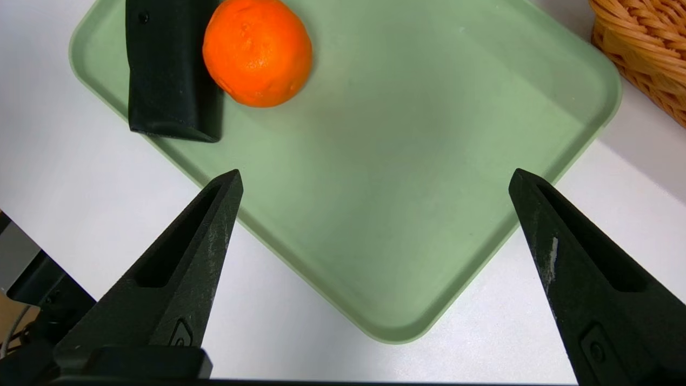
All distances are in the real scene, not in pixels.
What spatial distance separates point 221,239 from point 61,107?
320mm

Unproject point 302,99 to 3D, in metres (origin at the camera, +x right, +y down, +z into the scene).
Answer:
(-0.033, -0.076, 0.286)

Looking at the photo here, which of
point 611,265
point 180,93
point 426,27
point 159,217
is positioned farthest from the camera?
point 159,217

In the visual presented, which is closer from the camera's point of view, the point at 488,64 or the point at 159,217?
the point at 488,64

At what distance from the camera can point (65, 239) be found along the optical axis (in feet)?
1.020

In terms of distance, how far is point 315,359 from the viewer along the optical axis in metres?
0.280

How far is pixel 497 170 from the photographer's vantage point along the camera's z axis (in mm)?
267

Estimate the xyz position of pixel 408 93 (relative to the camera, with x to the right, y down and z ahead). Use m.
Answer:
(0.052, -0.078, 0.276)

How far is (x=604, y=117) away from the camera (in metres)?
0.256

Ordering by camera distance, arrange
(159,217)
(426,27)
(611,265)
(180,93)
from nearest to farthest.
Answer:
(611,265), (180,93), (426,27), (159,217)

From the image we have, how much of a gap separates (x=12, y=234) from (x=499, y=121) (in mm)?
557

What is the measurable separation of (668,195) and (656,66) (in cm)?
12.4

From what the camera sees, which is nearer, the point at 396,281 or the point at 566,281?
the point at 566,281

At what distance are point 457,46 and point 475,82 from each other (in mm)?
32

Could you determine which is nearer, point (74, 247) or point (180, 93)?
point (180, 93)

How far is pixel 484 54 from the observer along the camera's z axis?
0.270m

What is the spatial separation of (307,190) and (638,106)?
25.8cm

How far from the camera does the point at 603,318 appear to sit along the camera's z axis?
0.071 m

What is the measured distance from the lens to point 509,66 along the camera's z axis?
26.8cm

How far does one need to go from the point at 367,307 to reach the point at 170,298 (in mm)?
224

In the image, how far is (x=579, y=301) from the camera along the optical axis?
0.259ft

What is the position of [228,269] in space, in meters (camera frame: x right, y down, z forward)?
(-0.095, 0.064, 0.292)

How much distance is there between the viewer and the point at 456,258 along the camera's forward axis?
0.268 m
